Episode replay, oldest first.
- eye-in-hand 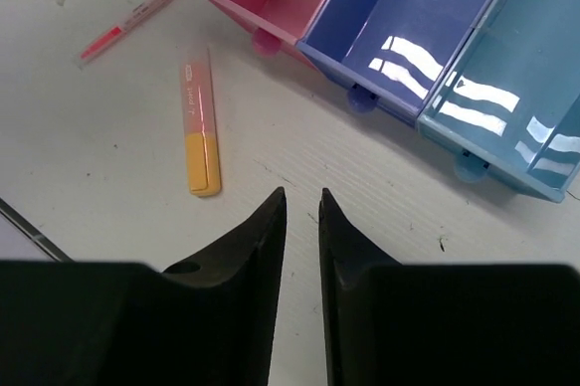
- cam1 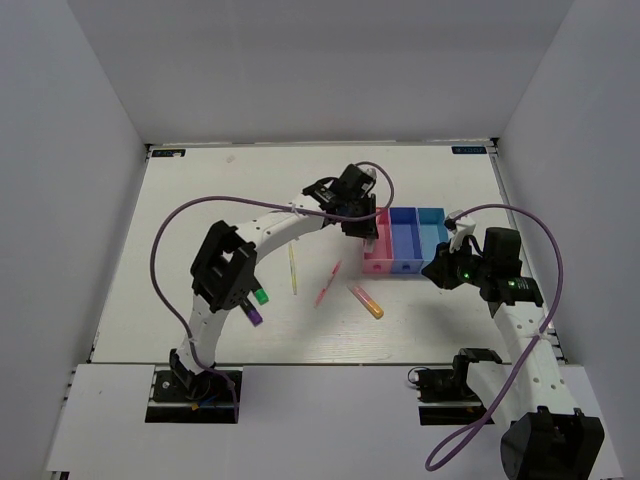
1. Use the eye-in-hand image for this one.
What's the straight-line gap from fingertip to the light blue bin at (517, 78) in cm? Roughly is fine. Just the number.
17
